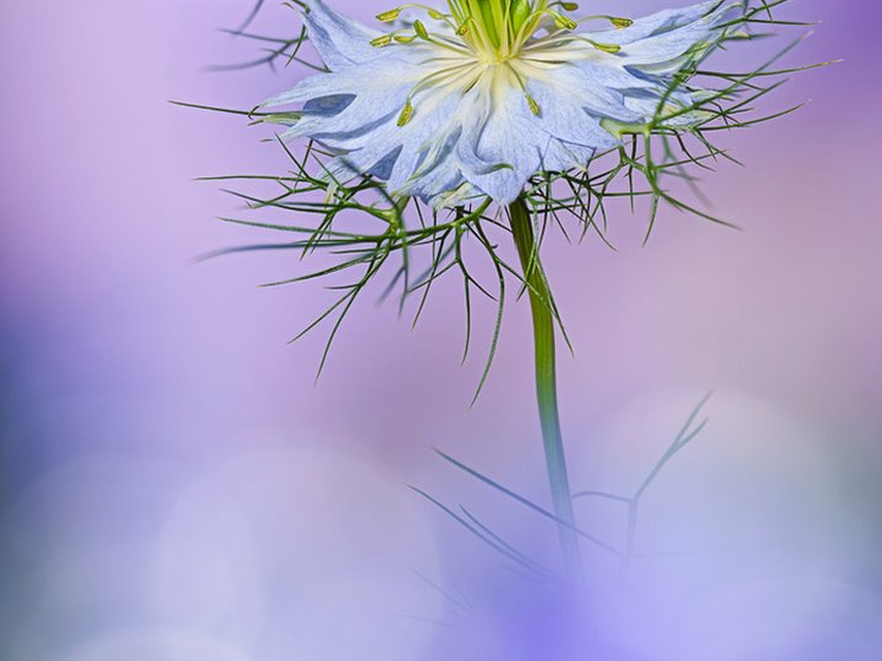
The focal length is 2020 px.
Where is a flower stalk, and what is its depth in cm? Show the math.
Pixel: (544, 381)
Endpoints: (521, 198), (574, 577)
Apparent size = sqrt((574 - 521)^2 + (577 - 198)^2) = 383 px
True size: about 3.2 cm
Depth = focal length * true size / apparent size = 2020 * 3.2 / 383 = 16.9 cm
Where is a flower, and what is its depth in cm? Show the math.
Pixel: (489, 69)
Endpoints: (261, 109), (723, 33)
Apparent size = sqrt((723 - 261)^2 + (109 - 33)^2) = 468 px
True size: about 4.1 cm
Depth = focal length * true size / apparent size = 2020 * 4.1 / 468 = 17.7 cm
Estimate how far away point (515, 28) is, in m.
0.18
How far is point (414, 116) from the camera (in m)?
0.17
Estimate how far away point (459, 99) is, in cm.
17.5
